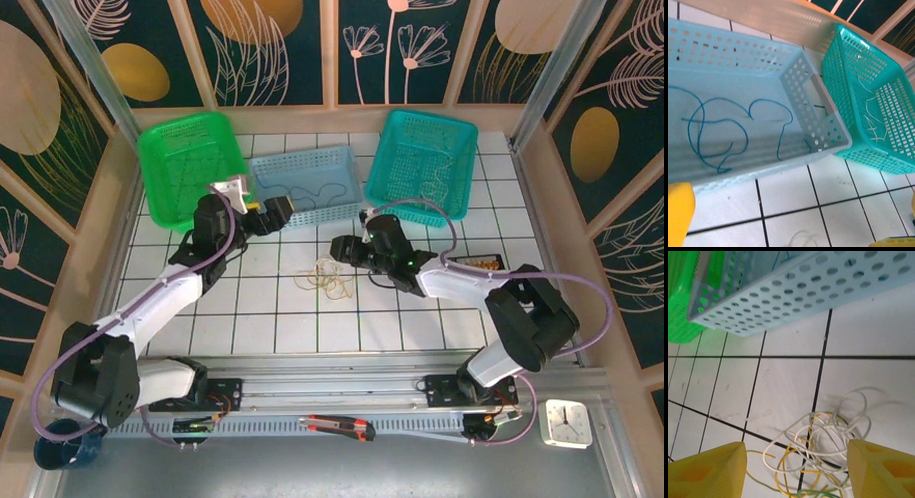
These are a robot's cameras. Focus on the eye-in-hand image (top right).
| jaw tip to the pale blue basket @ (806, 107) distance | 32 centimeters. |
